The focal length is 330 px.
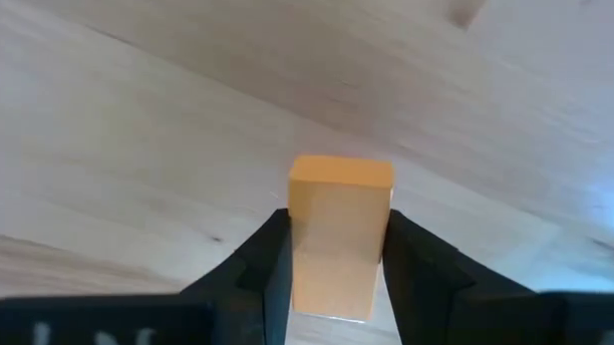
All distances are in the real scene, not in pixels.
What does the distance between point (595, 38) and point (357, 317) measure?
0.122m

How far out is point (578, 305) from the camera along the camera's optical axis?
35 millimetres

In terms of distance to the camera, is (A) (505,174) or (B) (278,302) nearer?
(B) (278,302)

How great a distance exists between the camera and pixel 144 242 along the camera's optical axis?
13.9 cm

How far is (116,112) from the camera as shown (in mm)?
110

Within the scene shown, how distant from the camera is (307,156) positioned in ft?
0.316

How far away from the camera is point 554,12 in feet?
0.330

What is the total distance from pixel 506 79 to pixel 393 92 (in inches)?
1.55

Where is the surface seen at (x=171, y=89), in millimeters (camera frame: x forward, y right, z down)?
(107, -45, -27)

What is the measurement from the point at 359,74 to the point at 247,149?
0.047m

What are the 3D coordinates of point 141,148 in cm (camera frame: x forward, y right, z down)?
(11.7, -5.9, -0.8)

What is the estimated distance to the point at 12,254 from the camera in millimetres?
138

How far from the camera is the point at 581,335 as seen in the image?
36 millimetres

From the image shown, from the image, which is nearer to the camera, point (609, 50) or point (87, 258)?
point (609, 50)

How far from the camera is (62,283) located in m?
0.148

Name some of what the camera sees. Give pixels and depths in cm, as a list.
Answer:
- orange block (334,235): 9.5 cm

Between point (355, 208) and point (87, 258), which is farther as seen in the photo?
point (87, 258)

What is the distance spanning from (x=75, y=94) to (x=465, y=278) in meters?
0.123
